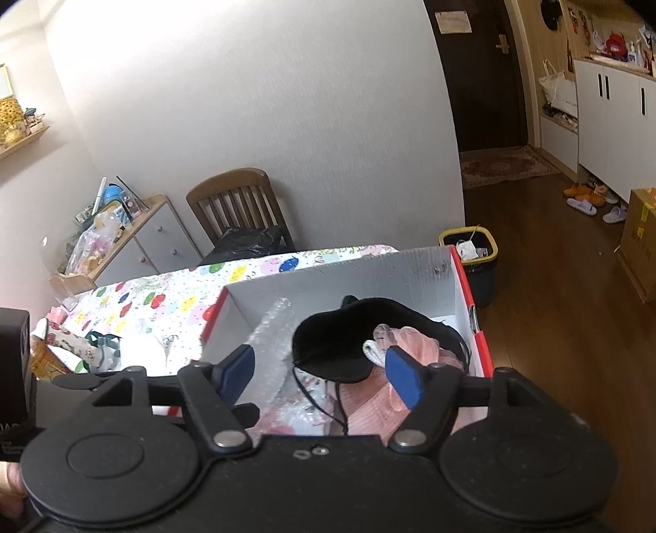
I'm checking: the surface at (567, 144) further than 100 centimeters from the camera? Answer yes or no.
yes
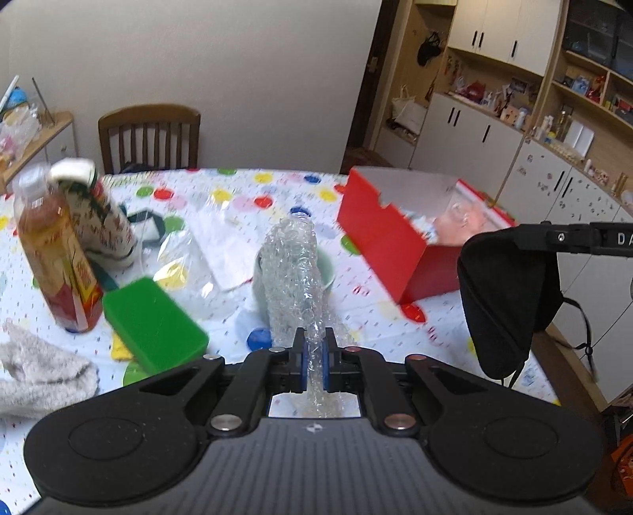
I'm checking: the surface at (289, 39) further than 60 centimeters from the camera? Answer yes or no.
yes
